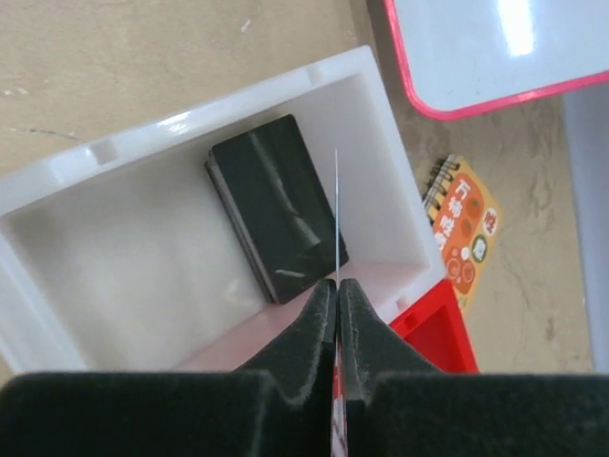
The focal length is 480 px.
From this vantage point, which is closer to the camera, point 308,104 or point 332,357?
point 332,357

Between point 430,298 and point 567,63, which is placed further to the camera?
point 567,63

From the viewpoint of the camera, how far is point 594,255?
1.573 feet

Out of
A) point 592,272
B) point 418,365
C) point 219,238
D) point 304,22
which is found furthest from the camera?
point 592,272

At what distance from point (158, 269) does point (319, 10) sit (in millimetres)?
182

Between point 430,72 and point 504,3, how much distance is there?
0.055 metres

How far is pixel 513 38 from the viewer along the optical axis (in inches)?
10.55

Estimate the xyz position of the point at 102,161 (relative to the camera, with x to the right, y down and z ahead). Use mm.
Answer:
(-64, -21, 158)

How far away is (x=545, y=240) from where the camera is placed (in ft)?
1.413

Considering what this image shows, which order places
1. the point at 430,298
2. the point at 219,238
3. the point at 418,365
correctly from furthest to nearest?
1. the point at 219,238
2. the point at 430,298
3. the point at 418,365

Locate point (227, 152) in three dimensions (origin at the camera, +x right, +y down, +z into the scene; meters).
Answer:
(-0.038, -0.038, 0.247)

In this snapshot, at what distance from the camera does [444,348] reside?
0.250 meters

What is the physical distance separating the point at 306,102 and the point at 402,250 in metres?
0.092

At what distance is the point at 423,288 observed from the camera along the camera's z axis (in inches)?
9.20

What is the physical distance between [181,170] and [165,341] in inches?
3.40

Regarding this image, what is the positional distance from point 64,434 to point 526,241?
43.8 cm

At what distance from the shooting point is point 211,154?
24.6cm

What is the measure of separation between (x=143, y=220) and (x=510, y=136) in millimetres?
311

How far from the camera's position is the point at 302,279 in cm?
27.1

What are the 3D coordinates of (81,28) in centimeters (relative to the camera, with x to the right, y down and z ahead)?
(-10.1, -9.1, 22.7)

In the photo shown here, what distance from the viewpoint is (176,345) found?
24.9cm

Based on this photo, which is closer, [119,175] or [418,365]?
[418,365]

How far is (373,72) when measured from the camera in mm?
216
